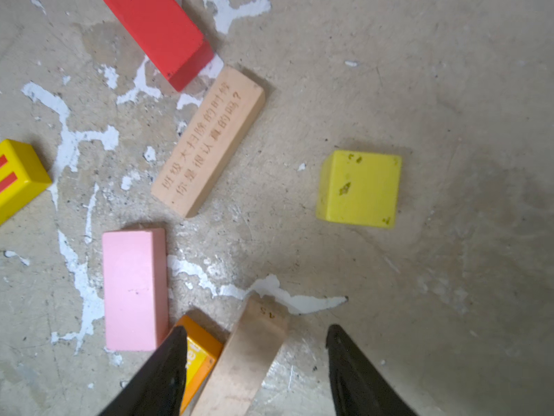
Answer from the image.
Operator: How far into the scene is the plain wood bar @ (249, 356), counting from the camera? In cm, please. Format: JSON
Robot: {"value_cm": 12.2}
Operator: Report the depth value at the spot at pixel (169, 24). In cm, please. Format: JSON
Robot: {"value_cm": 11.8}
Operator: Distance of the spot at pixel (197, 137) from the lens? In cm, please. Format: JSON
Robot: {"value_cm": 12.0}
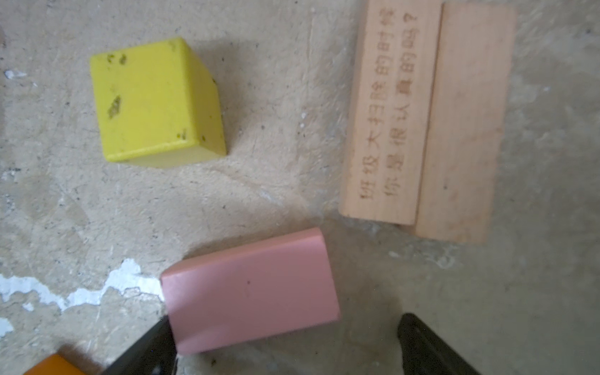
Operator: How far into the scene is the pink brick @ (253, 291), counting from the camera? In cm, please. Format: JSON
Robot: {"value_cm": 8.3}
Operator: Report the depth value at the spot at pixel (431, 47). In cm, please. Format: JSON
Robot: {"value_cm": 8.4}
Operator: Distance of the spot at pixel (553, 86) from the lens? In cm, please. Format: JSON
Robot: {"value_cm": 9.9}
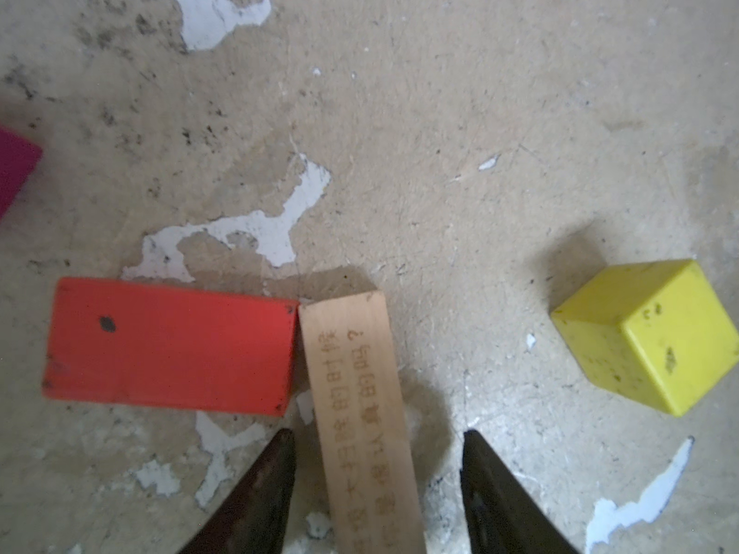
Operator: How far into the scene is the red block @ (170, 345), counting from the camera? In cm, please. Format: JSON
Robot: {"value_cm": 8.3}
Operator: Report the depth value at the engraved plain wood bar @ (359, 407). In cm, please. Format: JSON
Robot: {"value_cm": 8.8}
Operator: Distance of the spot at pixel (241, 201) from the lens? In cm, please. Format: JSON
Robot: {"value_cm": 10.0}
